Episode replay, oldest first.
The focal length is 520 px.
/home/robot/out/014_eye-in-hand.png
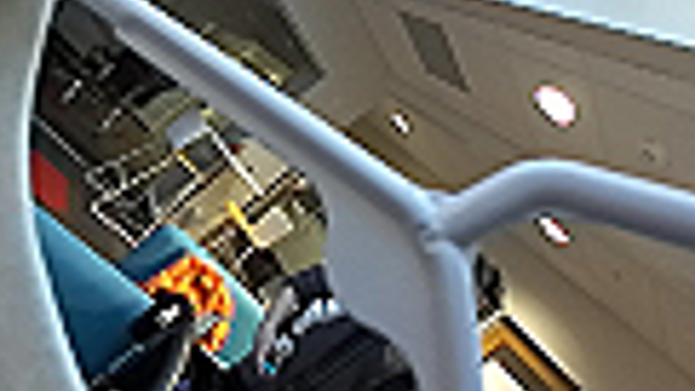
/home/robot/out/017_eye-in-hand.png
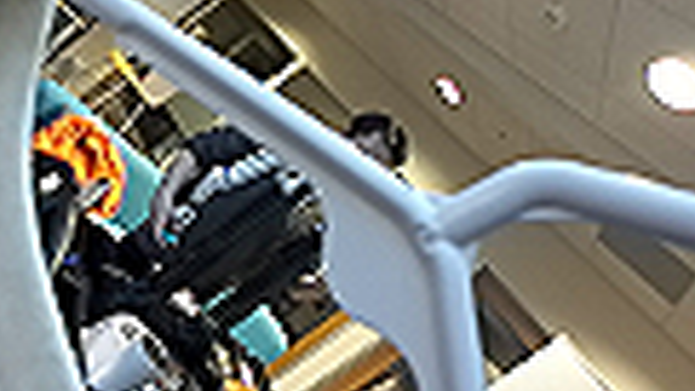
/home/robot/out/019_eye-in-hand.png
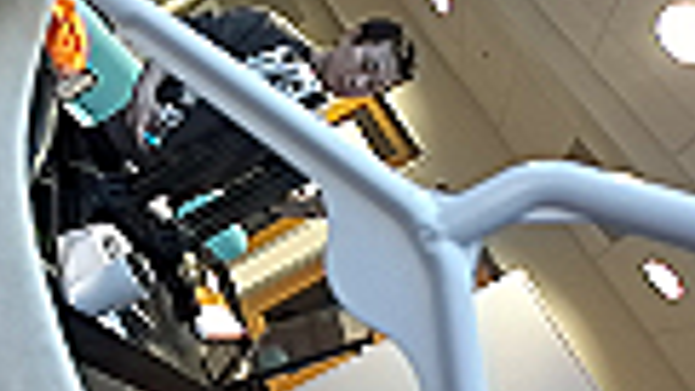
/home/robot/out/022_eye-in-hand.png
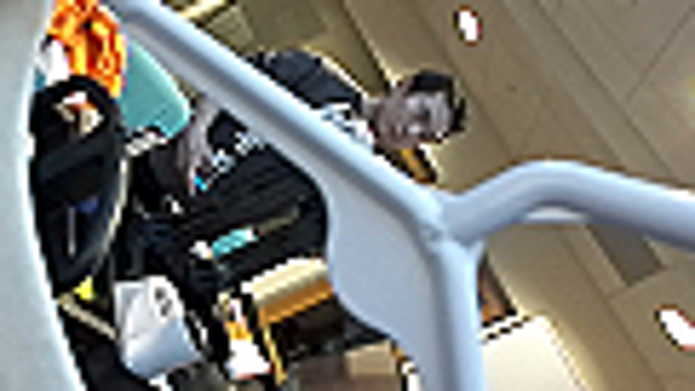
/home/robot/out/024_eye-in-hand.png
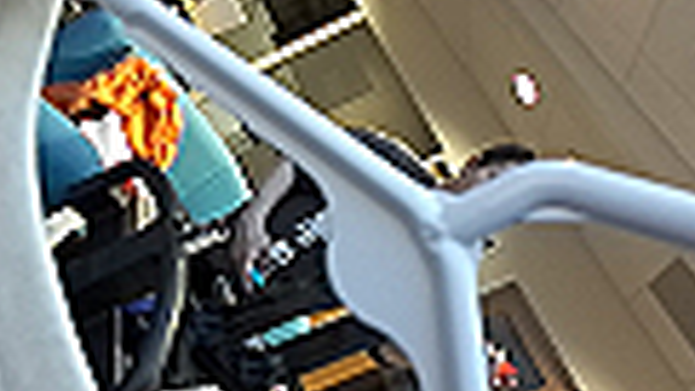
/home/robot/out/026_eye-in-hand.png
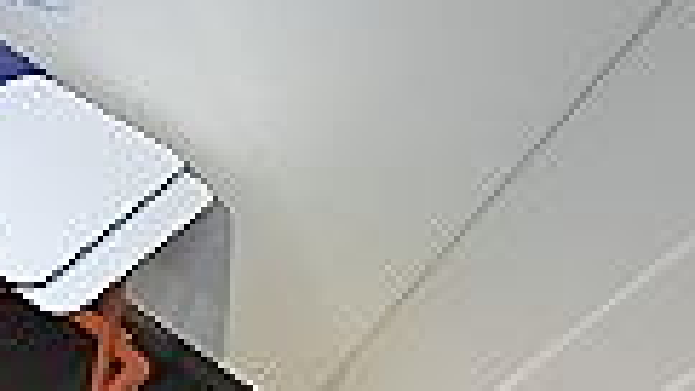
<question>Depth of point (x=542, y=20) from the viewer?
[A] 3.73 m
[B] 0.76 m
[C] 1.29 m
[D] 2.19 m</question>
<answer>B</answer>
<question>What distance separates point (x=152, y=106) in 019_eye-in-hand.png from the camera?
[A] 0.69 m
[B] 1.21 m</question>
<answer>B</answer>
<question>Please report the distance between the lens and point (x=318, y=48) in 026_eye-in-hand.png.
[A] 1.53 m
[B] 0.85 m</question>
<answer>B</answer>
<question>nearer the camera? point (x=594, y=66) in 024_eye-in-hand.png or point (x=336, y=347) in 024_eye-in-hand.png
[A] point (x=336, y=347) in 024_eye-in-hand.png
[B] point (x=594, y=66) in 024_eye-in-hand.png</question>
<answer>A</answer>
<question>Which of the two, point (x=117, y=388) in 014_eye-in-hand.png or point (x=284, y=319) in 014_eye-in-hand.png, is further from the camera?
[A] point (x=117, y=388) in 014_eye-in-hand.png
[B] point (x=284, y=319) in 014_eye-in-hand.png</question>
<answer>B</answer>
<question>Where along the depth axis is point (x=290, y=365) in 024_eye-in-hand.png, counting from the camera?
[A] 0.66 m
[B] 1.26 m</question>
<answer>B</answer>
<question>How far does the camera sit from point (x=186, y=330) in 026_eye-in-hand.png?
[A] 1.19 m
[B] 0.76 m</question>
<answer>A</answer>
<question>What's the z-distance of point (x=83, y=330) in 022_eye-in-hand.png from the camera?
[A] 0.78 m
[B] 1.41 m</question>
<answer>A</answer>
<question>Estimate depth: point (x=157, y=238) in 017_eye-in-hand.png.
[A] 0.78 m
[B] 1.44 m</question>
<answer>B</answer>
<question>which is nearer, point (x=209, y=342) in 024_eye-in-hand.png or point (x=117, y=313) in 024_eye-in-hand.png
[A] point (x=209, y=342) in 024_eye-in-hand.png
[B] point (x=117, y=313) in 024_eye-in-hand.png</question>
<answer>B</answer>
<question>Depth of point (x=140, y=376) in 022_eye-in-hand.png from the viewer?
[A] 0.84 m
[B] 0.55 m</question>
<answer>A</answer>
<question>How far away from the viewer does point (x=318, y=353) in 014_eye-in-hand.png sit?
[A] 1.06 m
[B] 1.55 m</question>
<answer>B</answer>
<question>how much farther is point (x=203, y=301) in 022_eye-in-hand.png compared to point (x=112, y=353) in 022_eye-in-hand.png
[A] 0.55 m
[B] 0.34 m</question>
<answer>A</answer>
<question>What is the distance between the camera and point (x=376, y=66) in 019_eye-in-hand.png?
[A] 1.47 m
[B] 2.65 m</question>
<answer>A</answer>
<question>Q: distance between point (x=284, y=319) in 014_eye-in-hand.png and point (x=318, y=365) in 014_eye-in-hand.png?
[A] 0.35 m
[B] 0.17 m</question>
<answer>B</answer>
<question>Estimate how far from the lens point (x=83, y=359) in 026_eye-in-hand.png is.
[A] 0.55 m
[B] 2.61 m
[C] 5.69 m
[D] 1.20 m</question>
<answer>D</answer>
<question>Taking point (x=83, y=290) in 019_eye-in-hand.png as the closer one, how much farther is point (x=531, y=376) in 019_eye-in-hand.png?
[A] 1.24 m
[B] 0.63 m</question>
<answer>A</answer>
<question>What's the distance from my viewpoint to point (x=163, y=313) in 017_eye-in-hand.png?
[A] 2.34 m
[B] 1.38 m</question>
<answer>B</answer>
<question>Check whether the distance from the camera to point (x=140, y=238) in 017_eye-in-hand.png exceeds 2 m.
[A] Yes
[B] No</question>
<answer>B</answer>
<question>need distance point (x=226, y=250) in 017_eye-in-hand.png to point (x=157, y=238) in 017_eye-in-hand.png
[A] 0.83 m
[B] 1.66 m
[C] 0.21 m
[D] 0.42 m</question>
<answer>C</answer>
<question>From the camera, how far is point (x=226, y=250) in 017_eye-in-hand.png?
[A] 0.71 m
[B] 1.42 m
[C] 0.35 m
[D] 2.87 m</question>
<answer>B</answer>
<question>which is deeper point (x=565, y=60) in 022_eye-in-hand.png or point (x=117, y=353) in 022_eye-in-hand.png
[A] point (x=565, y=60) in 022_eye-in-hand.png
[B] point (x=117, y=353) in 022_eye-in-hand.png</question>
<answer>A</answer>
